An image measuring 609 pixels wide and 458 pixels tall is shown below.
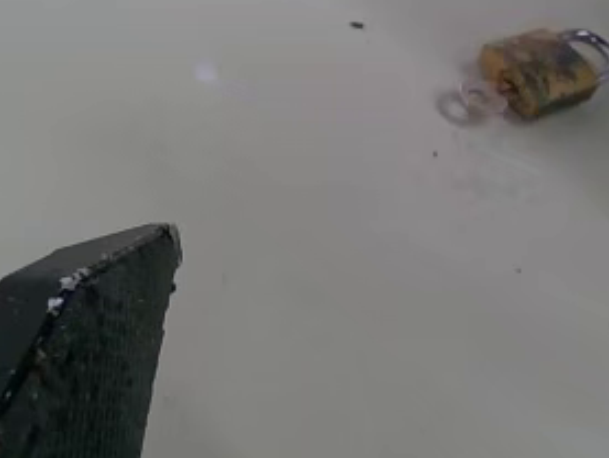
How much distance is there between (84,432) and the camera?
0.250 ft

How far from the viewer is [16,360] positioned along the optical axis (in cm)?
6.9

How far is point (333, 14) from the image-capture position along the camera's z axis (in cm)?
23.2

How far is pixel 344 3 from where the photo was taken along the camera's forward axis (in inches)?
9.28

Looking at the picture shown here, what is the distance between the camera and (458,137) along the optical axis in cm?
21.5

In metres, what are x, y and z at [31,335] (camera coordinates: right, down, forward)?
(-0.021, 0.008, 0.071)

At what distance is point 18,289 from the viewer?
7.8 centimetres

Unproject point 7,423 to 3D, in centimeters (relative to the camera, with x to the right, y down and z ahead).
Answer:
(-2.1, 1.4, 6.5)

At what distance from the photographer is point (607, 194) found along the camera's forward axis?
0.21m

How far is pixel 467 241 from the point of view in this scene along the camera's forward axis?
0.638 feet

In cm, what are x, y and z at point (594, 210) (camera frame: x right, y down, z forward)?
(7.2, -0.4, 21.0)

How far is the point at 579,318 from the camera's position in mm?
187
